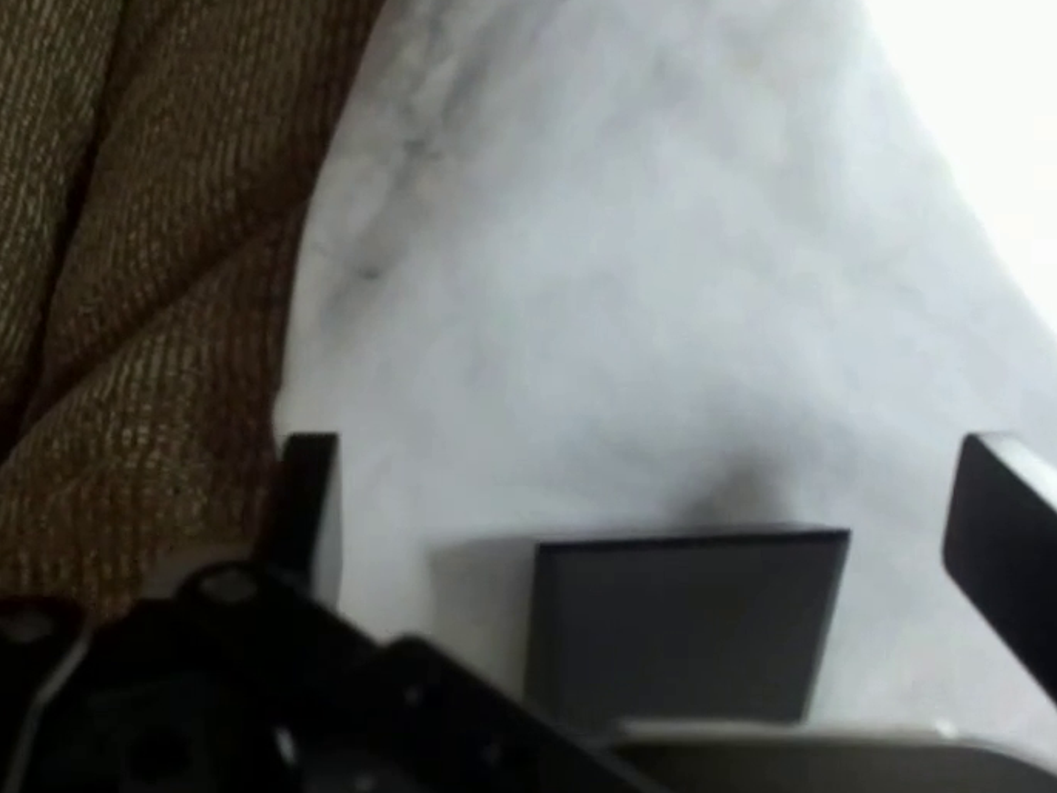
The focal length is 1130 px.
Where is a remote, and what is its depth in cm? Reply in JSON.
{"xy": [685, 627], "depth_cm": 18.2}
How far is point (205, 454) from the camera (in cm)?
20.6
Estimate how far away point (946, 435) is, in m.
0.19
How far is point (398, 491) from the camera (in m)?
0.19
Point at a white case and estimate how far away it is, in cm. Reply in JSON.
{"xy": [602, 227], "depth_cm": 19.1}
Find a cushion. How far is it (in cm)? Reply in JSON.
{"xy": [232, 133], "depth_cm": 24.4}
